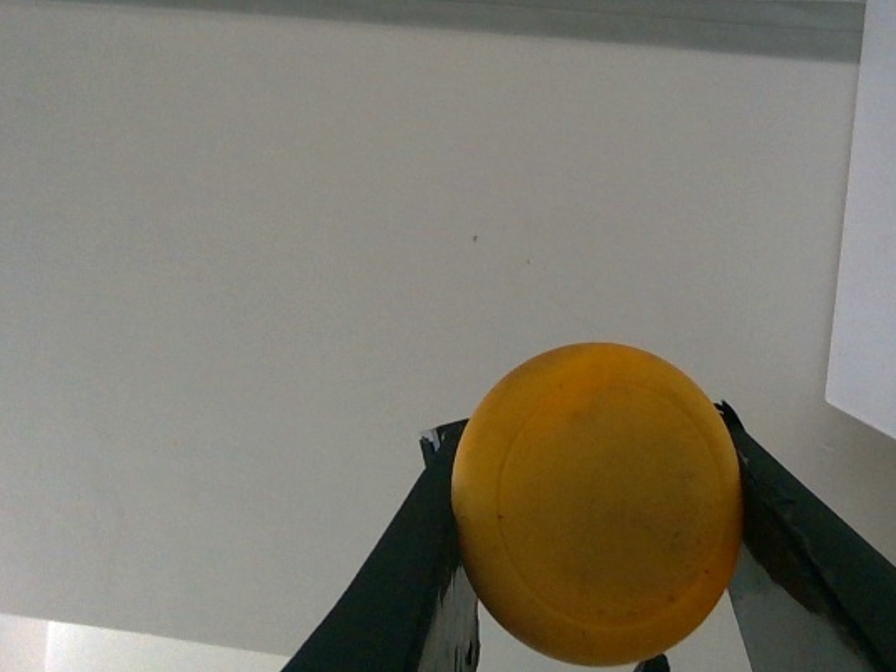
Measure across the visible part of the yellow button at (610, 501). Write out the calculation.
Physical size ≈ 3.6 cm
Edges: (459, 530), (737, 478)
Apparent size = sqrt((737 - 459)^2 + (530 - 478)^2) = 283 px
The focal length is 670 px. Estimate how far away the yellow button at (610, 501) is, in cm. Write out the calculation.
Depth = focal length * physical size / apparent size = 670 * 3.6 / 283 = 8.5 cm
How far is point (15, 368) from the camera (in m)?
0.850
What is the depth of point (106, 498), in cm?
84.7
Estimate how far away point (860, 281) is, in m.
0.692
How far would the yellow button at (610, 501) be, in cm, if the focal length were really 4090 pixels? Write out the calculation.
Depth = focal length * physical size / apparent size = 4090 * 3.6 / 283 = 52.0 cm
